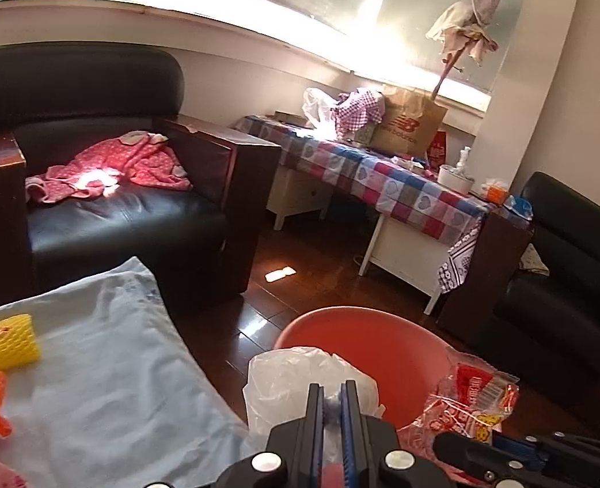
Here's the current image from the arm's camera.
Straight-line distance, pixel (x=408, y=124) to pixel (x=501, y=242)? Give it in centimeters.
81.4
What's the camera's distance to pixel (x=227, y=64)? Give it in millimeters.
1539
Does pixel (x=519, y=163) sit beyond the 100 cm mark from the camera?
Yes.
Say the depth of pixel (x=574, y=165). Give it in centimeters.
146.4
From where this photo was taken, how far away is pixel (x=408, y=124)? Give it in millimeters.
1672
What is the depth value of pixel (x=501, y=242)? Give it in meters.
1.151
